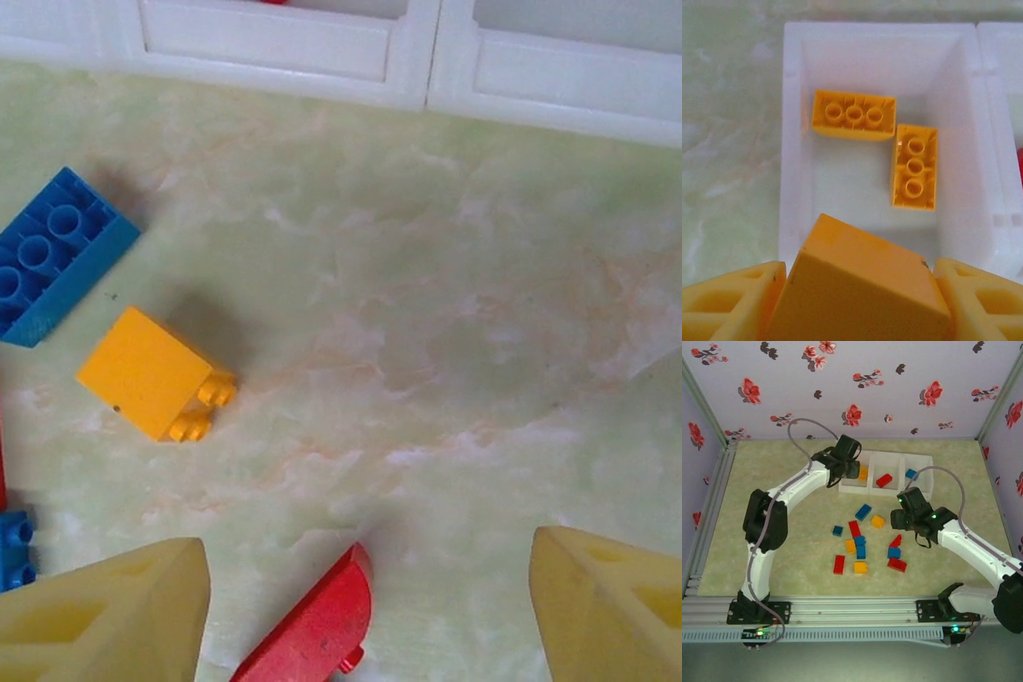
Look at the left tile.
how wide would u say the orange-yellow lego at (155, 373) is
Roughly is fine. 0.03 m
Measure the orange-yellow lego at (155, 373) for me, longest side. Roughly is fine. 0.05 m
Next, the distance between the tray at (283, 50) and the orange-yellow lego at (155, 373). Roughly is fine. 0.12 m
